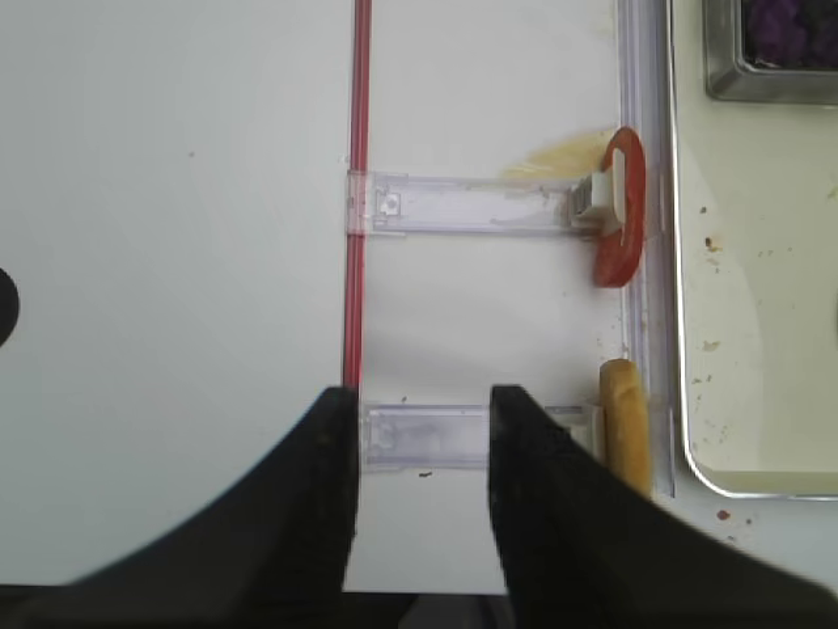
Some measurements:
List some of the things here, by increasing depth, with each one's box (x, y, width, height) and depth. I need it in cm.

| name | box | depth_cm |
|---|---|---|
| yellow bread stick | [600, 359, 52, 139] | 28.8 |
| red oval object | [594, 127, 52, 160] | 34.2 |
| purple food | [741, 0, 97, 69] | 37.0 |
| black round object | [0, 269, 20, 77] | 37.1 |
| metal container | [703, 0, 135, 105] | 37.6 |
| white plastic tray | [672, 3, 166, 494] | 38.8 |
| red strip | [343, 0, 29, 388] | 39.0 |

